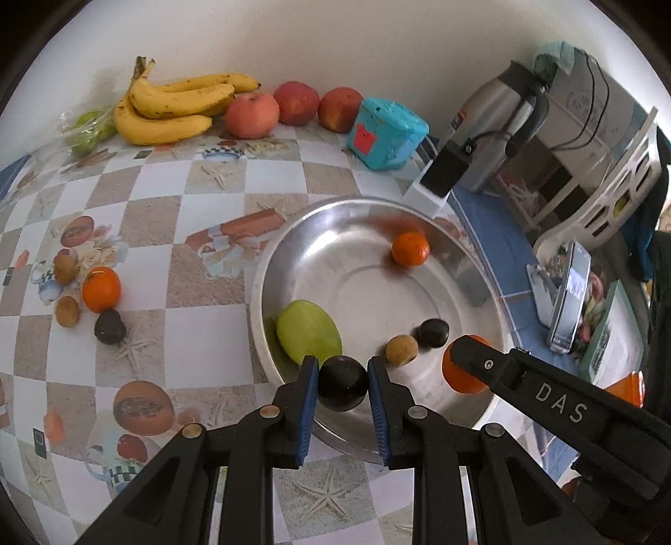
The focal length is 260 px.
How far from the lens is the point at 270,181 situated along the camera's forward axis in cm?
25.2

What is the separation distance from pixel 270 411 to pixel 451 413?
17.6 centimetres

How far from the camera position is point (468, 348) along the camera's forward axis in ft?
0.44

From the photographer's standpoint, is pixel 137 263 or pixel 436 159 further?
pixel 436 159

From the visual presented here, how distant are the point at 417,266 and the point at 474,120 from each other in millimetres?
307

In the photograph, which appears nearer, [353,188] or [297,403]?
[297,403]

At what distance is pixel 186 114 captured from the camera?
0.734 feet

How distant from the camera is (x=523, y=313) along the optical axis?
11.55 inches

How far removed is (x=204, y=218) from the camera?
8.22 inches

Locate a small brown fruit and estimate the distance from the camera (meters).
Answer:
(401,350), 0.190 meters

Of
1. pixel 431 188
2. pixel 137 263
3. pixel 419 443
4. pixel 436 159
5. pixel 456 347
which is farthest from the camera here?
pixel 431 188

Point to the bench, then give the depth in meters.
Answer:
(168, 210), 0.200 meters

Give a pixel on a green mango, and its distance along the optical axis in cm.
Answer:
[309, 334], 15.8 cm

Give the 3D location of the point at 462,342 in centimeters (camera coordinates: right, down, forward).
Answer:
(7.4, 2.8, 14.1)

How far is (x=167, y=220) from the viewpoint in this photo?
7.68 inches

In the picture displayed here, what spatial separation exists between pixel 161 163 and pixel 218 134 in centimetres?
9.4

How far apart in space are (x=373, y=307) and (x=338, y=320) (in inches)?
1.41

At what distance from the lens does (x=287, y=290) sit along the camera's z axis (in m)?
0.20

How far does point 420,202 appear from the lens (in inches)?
11.67

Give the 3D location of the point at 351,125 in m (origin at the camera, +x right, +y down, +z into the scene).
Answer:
(0.018, -0.263, 0.337)

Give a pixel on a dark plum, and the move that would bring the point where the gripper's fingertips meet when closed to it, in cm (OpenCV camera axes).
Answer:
[343,384], offset (0.2, 0.2, -2.7)

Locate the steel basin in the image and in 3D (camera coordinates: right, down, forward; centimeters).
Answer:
(294,252), at (-3.7, -3.4, 20.2)

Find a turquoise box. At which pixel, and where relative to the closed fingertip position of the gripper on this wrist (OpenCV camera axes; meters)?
(386,134), offset (0.057, -0.232, 0.139)
